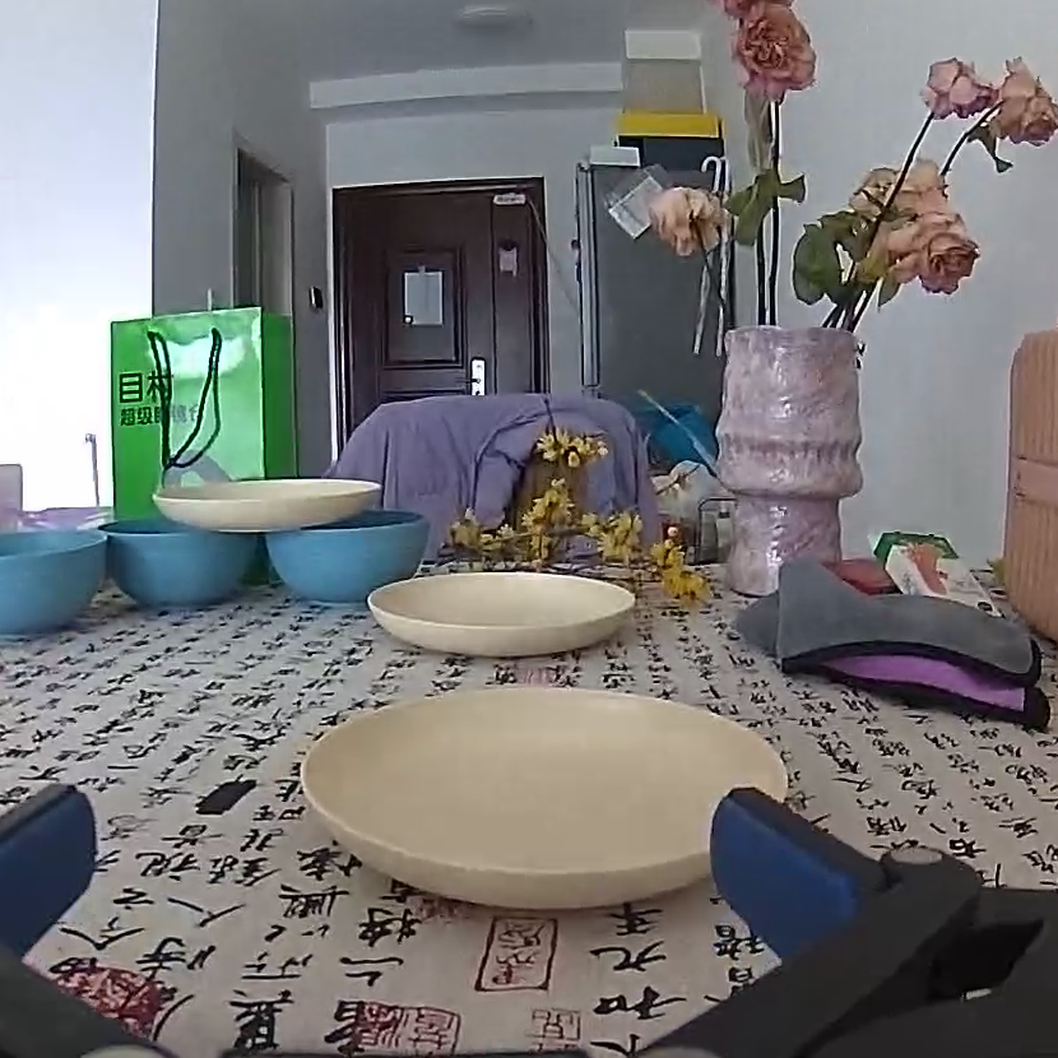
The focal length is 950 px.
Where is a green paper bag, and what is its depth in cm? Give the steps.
Location: (202, 384)
Edges: (111, 417), (295, 406)
Size in the image = sqrt((295 - 111)^2 + (417 - 406)^2) = 184 px
Actual size ≈ 18.6 cm
Distance = focal length * actual size / size in the image = 950 * 18.6 / 184 = 96.0 cm
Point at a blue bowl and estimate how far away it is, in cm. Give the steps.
Location: (337, 562)
Edges: (278, 575), (426, 543)
Size in the image = sqrt((426 - 278)^2 + (575 - 543)^2) = 151 px
Actual size ≈ 12.5 cm
Distance = focal length * actual size / size in the image = 950 * 12.5 / 151 = 78.6 cm
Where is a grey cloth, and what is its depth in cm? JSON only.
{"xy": [818, 620], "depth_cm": 54.6}
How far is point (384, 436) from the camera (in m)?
1.544
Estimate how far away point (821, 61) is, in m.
1.650
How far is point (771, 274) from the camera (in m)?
0.720
